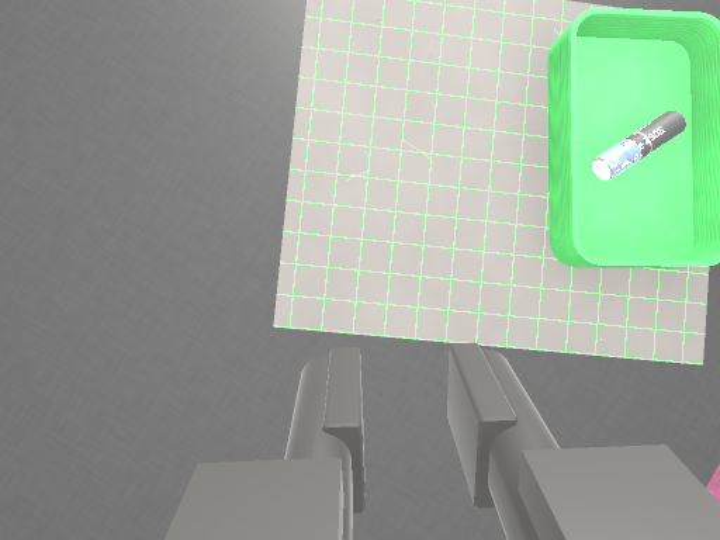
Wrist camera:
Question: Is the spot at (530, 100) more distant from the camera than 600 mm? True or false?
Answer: false

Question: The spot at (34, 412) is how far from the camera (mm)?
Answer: 303 mm

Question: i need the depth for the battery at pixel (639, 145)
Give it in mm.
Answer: 314 mm

